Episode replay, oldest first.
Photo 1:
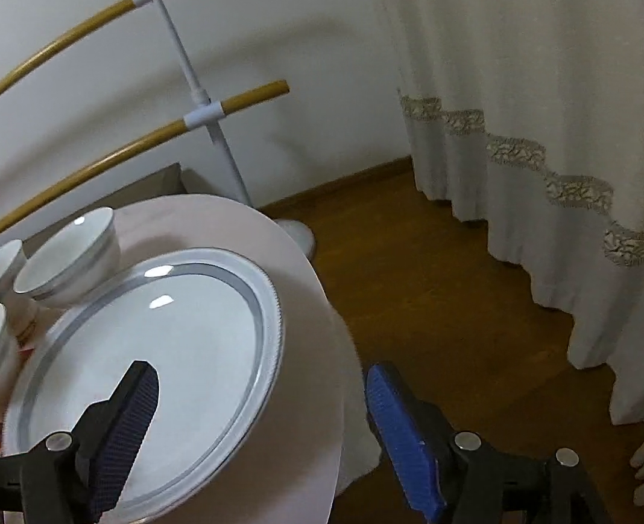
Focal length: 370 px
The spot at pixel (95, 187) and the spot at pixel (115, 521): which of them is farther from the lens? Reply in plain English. Ranking the spot at pixel (95, 187) and the spot at pixel (115, 521) by depth, the farther comes out as the spot at pixel (95, 187).
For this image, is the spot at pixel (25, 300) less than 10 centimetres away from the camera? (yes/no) No.
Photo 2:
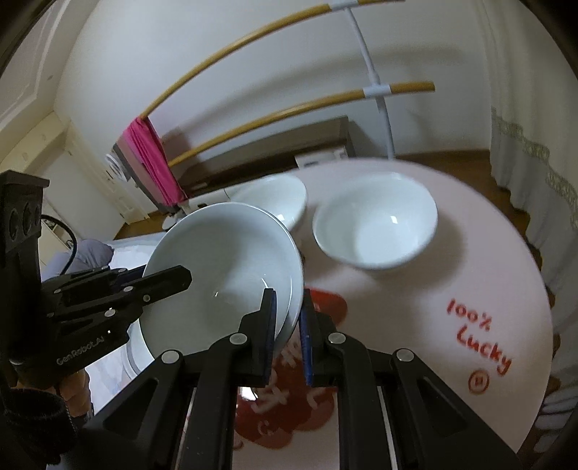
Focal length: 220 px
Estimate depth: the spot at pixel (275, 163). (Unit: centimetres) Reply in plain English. In this image, the depth of the spot at pixel (275, 163) is roughly 120.7 centimetres.
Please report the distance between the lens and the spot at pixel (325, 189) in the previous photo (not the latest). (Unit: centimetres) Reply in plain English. The photo places the spot at pixel (325, 189) in the previous photo (not the latest) at a depth of 160.3 centimetres.
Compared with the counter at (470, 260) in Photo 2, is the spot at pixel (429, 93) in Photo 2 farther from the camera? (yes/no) Yes.
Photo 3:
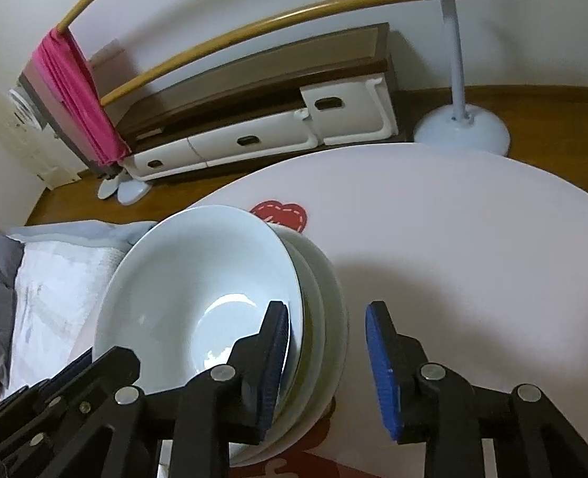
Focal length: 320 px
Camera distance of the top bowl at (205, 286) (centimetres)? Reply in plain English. The top bowl at (205, 286) is at a depth of 18.5 centimetres.
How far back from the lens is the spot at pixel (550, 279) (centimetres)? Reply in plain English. From where the picture was taken, the spot at pixel (550, 279) is about 14.0 centimetres away.
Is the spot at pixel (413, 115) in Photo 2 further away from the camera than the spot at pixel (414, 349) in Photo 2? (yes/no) Yes.
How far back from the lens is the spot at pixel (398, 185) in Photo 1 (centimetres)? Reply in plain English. Looking through the camera, the spot at pixel (398, 185) in Photo 1 is about 152.5 centimetres away.
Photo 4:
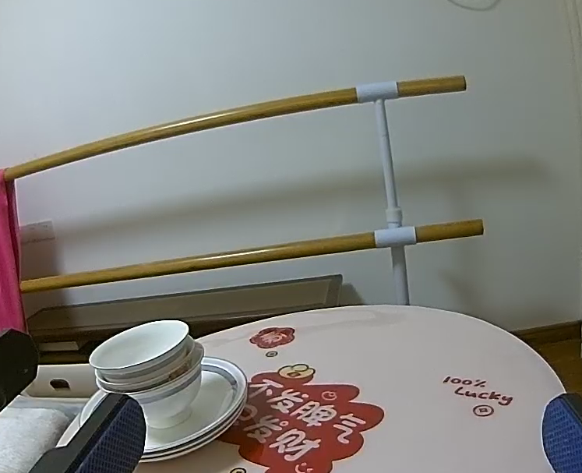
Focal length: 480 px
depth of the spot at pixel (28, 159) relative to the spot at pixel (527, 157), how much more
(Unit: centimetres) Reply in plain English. The depth offset of the spot at pixel (28, 159) relative to the spot at pixel (527, 157) is 30.9 centimetres.
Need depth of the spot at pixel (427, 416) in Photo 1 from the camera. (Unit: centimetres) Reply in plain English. In camera coordinates, the spot at pixel (427, 416) in Photo 1 has a depth of 8.5 centimetres.
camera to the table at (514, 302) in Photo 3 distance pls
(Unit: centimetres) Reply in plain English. The depth at the table at (514, 302) in Photo 3 is 14.6 centimetres.
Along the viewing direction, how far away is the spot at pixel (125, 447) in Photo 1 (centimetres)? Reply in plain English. The spot at pixel (125, 447) in Photo 1 appears at a camera distance of 7.6 centimetres.
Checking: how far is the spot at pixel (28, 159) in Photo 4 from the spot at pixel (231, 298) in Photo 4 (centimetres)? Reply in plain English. The actual distance between the spot at pixel (28, 159) in Photo 4 and the spot at pixel (231, 298) in Photo 4 is close to 111.8 centimetres.
